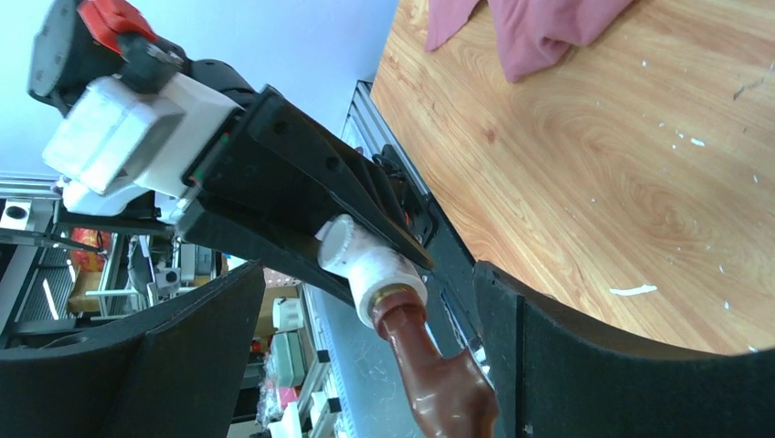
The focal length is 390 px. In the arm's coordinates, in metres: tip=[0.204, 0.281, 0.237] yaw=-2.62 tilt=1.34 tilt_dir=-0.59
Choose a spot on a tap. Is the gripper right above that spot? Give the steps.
Tap: at (443, 383)
Where the gripper would land: (681, 278)
Gap right in the picture ≈ -0.004 m
Gap up in the picture ≈ -0.046 m
Picture right, in the arm's axes = (cos(yaw), sin(yaw)) = (cos(-2.62), sin(-2.62)) = (-0.867, -0.498)
Picture up, in the arm's axes = (-sin(yaw), cos(yaw)) = (0.498, -0.867)
Move = gap right × picture right + gap up × picture up = -0.004 × (-0.867, -0.498) + (-0.046) × (0.498, -0.867) = (-0.019, 0.042) m
New position = tip + move = (0.204, 0.281) + (-0.019, 0.042) = (0.185, 0.323) m
Distance to move = √((-0.019)² + 0.042²) = 0.046 m
Lined up (within 0.02 m)? 0.046 ≥ 0.02, so no
